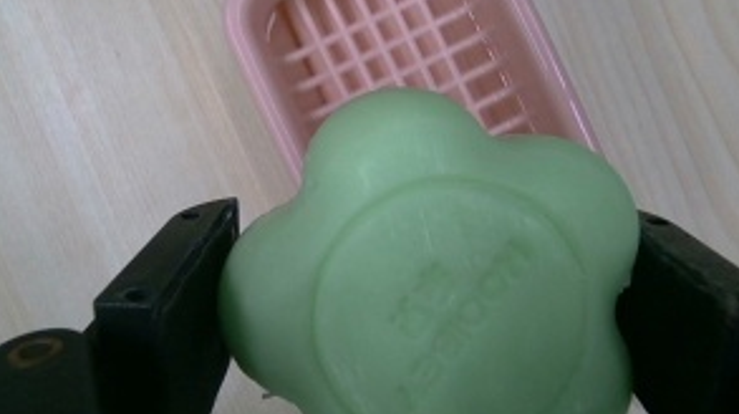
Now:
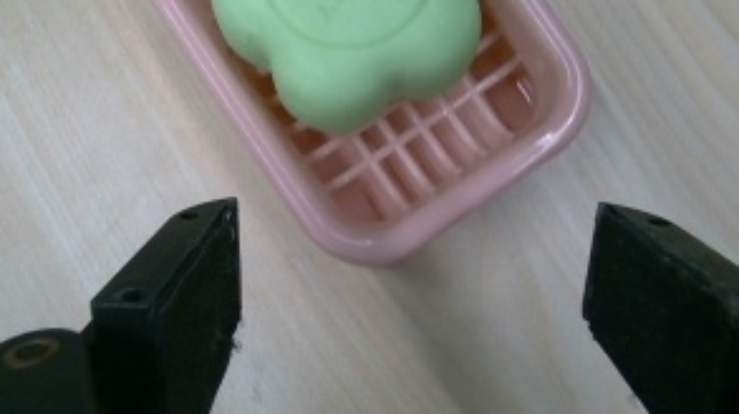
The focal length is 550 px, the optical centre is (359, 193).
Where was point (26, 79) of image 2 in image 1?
[97, 103]
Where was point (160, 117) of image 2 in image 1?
[221, 160]
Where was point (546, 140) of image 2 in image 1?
hidden
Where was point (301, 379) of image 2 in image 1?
hidden
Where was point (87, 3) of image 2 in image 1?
[163, 39]
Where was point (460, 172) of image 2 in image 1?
hidden
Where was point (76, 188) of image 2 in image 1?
[135, 214]
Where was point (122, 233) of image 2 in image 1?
hidden
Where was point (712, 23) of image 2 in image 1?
[726, 152]
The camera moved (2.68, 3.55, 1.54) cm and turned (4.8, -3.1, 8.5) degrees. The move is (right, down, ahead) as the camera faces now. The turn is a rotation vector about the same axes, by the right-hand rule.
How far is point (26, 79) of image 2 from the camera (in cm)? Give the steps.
Match in image 1: (97, 103)
Lens distortion: small
With the camera's turn undone = (97, 103) rotated by (-4.8, 3.1, -8.5) degrees = (128, 187)
Parallax in y = 187 - 79 = 108 px
Pixels from centre = 187 - 193 = -6 px
Depth = (focal length × move down - pixels from centre × move ahead) / parallax = (550 × 3.55 - (-6) × 1.54) / 108 = (1952.5 - (-9.24)) / 108 = 1961.74 / 108 = 18.2 cm
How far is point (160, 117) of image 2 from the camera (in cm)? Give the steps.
Match in image 1: (221, 160)
Lens distortion: small
With the camera's turn undone = (221, 160) rotated by (-4.8, 3.1, -8.5) degrees = (252, 224)
Parallax in y = 224 - 117 = 107 px
Pixels from centre = 224 - 193 = 31 px
Depth = (focal length × move down - pixels from centre × move ahead) / parallax = (550 × 3.55 - 31 × 1.54) / 107 = (1952.5 - 47.74) / 107 = 1904.76 / 107 = 17.8 cm
